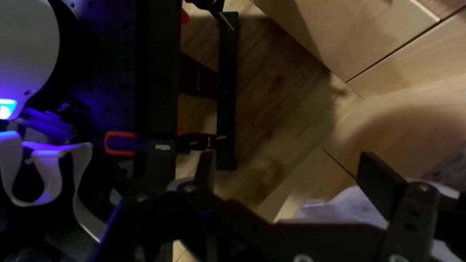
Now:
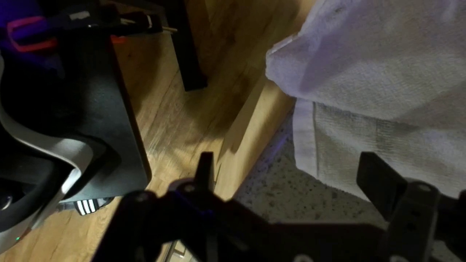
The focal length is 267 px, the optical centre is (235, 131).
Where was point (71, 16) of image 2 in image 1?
[156, 146]
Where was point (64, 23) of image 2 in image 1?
[149, 148]
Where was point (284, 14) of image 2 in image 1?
[322, 123]
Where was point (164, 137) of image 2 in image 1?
hidden
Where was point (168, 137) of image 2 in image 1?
hidden
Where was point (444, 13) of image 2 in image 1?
hidden
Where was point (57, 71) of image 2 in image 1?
[128, 171]
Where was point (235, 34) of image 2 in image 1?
[273, 130]
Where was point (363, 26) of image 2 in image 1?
hidden
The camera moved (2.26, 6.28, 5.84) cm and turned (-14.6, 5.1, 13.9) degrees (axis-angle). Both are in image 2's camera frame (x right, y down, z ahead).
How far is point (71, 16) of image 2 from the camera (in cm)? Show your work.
Match in image 1: (156, 146)
Lens distortion: small
Corrected for the turn = (156, 146) rotated by (14.6, -5.1, -13.9) degrees = (126, 100)
Parallax in y = 100 − 16 = 84 px
Pixels from centre = 100 − 131 = -31 px
Depth = (focal length × move down − pixels from centre × move ahead) ÷ parallax = (267 × 6.28 − (-31) × 5.84) ÷ 84 = (1676.76 − (-181.04)) ÷ 84 = 1857.8 ÷ 84 = 22.1 cm
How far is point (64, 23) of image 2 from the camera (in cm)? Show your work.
Match in image 1: (149, 148)
Lens distortion: small
Corrected for the turn = (149, 148) rotated by (14.6, -5.1, -13.9) degrees = (120, 104)
Parallax in y = 104 − 23 = 81 px
Pixels from centre = 104 − 131 = -27 px
Depth = (focal length × move down − pixels from centre × move ahead) ÷ parallax = (267 × 6.28 − (-27) × 5.84) ÷ 81 = (1676.76 − (-157.68)) ÷ 81 = 1834.44 ÷ 81 = 22.6 cm
